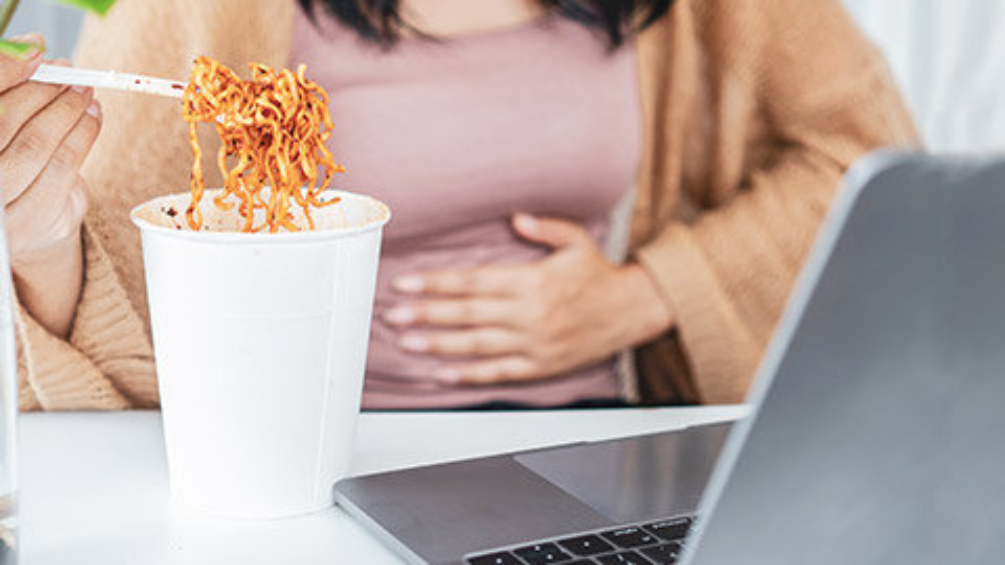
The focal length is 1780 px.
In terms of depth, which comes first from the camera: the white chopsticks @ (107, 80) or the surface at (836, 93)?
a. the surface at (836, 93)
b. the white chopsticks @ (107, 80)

b. the white chopsticks @ (107, 80)

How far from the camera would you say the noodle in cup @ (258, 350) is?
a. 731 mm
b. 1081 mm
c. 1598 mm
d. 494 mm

a. 731 mm

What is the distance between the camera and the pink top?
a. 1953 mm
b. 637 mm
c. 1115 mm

c. 1115 mm

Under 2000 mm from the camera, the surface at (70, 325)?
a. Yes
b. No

a. Yes

